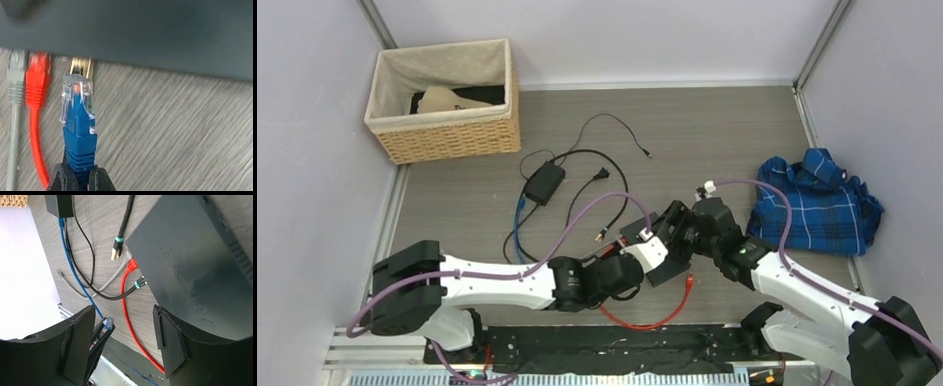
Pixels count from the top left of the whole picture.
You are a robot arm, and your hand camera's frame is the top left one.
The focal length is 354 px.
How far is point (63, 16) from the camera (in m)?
0.20
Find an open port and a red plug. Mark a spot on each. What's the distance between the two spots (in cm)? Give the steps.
Open port: at (82, 64), depth ≈ 20.5 cm
Red plug: at (37, 69), depth ≈ 21.6 cm
Offset across the image ≈ 2.8 cm
Depth offset = 21.6 - 20.5 = 1.1 cm
Straight-line distance = sqrt(offset across the image^2 + depth offset^2) = sqrt(2.8^2 + 1.1^2) = 3.0 cm
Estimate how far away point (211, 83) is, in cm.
19.7
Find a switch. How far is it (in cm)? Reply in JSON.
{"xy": [181, 14], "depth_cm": 17.7}
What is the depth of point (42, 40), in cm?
20.3
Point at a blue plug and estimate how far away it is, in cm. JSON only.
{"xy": [78, 109], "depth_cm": 12.9}
